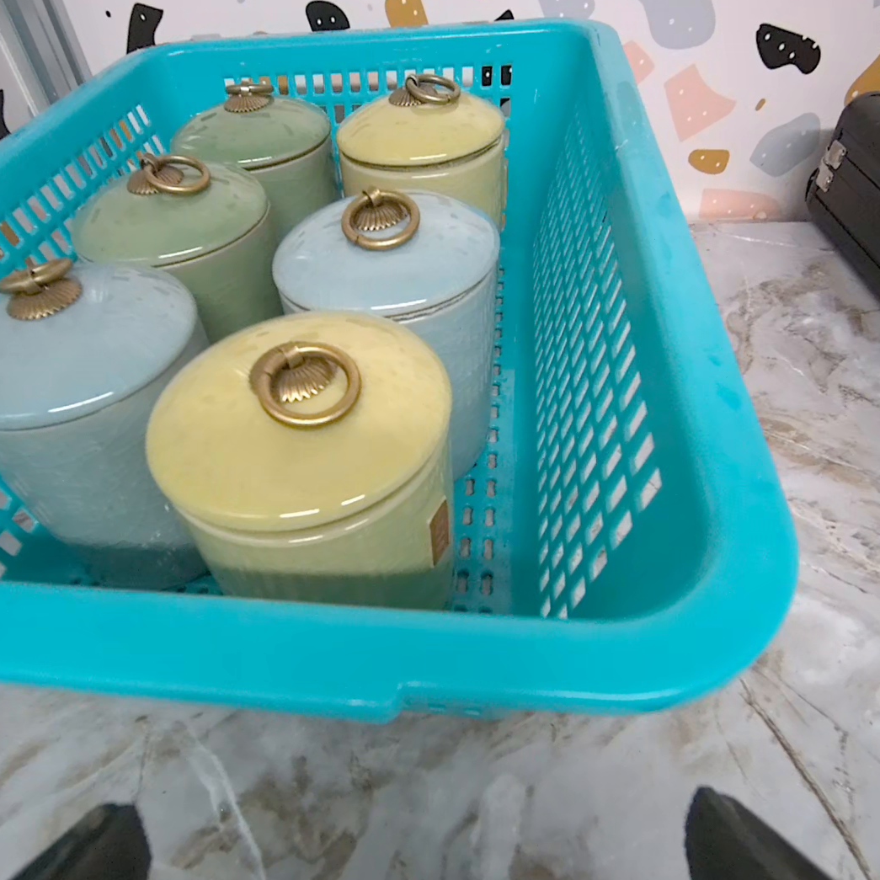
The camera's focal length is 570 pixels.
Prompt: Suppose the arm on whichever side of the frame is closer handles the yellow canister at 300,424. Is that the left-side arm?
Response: yes

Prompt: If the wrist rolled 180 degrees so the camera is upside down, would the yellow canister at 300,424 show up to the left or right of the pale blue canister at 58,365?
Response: left

